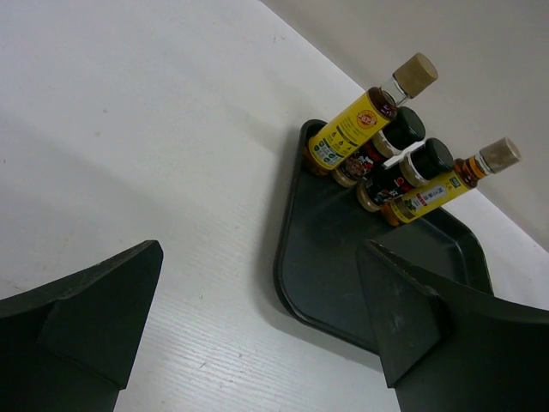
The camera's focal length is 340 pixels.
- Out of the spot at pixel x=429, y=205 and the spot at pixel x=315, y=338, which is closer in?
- the spot at pixel x=315, y=338
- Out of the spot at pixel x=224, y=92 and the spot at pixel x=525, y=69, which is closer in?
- the spot at pixel x=224, y=92
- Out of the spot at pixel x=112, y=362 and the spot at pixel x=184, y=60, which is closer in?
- the spot at pixel x=112, y=362
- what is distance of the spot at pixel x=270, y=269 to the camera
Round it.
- roughly 29 cm
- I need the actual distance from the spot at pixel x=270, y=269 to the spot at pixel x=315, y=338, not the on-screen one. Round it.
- roughly 7 cm
